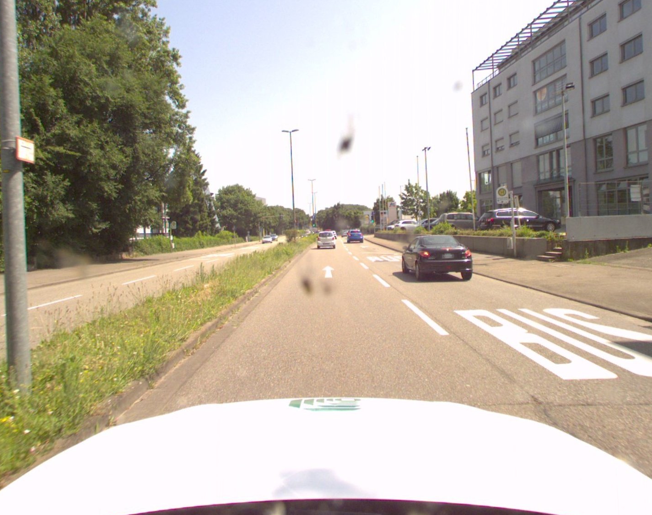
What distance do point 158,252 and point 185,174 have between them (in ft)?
44.2

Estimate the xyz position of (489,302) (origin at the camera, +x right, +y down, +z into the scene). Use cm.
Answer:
(337, 90, 932)

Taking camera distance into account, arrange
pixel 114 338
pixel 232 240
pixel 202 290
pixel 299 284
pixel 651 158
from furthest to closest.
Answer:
pixel 232 240 > pixel 651 158 > pixel 299 284 > pixel 202 290 > pixel 114 338

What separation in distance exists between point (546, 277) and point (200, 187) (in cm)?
6948

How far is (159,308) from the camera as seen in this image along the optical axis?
657cm

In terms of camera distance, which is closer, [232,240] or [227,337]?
[227,337]

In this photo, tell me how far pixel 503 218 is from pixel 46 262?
26.1m

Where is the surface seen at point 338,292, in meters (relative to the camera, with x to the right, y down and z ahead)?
(0.30, 0.85, 11.13)

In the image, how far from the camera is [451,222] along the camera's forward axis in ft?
113

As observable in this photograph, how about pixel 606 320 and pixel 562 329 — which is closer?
pixel 562 329

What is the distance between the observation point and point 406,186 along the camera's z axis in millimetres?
78184

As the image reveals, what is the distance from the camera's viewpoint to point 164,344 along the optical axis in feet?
17.1

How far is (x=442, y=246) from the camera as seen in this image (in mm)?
12916

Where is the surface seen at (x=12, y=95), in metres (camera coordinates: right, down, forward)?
(-2.76, -1.41, 3.77)

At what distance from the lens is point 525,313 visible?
799cm

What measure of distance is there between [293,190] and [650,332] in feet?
109

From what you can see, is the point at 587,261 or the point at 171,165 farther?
the point at 171,165

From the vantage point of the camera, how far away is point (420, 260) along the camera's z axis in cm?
1341

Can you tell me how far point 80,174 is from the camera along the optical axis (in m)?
24.2

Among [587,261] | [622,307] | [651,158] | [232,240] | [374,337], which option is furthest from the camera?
[232,240]

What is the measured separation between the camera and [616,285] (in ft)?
34.1

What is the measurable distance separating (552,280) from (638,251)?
20.7 feet

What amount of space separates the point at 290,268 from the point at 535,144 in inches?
1267
